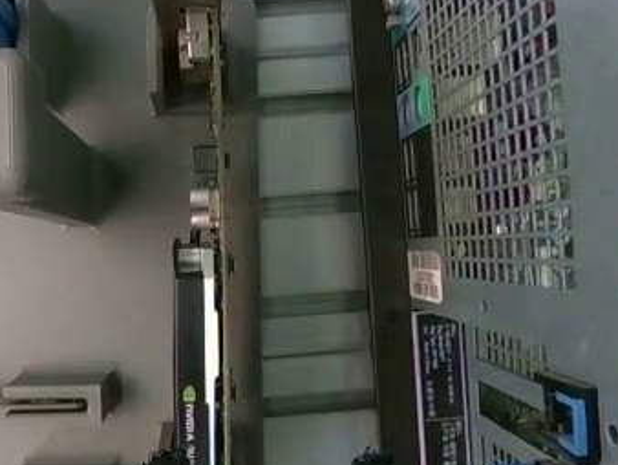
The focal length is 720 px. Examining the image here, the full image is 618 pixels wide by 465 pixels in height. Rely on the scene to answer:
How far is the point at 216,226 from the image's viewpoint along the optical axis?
209 millimetres

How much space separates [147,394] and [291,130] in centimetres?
11.9

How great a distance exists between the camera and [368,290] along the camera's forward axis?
279mm

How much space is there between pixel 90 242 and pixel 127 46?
0.078 m

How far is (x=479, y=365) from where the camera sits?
10.60 inches

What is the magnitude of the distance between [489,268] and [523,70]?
55 millimetres

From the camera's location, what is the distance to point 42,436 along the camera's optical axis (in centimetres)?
27.0

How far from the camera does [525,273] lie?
177 mm

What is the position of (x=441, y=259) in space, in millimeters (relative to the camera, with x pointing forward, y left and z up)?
(241, -43, -9)

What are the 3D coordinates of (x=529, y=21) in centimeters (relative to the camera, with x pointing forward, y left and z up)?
(16.5, -4.8, 4.6)

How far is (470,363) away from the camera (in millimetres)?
276

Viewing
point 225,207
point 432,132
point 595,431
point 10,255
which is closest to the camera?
point 595,431

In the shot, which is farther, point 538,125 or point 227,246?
point 227,246

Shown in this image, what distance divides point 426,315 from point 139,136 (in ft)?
0.428

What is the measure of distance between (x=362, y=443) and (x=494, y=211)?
0.447 ft

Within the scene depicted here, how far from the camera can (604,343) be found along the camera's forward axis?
143 millimetres

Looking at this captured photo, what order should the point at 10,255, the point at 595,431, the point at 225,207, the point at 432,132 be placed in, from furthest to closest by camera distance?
the point at 10,255 > the point at 432,132 > the point at 225,207 > the point at 595,431

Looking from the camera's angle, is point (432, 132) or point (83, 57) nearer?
point (432, 132)

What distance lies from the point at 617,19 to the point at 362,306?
176 mm

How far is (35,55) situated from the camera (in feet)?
0.806

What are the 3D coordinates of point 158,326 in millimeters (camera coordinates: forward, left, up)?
(278, 59, -37)

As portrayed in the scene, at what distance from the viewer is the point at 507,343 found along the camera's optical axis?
19.1cm

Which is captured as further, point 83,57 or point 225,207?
point 83,57
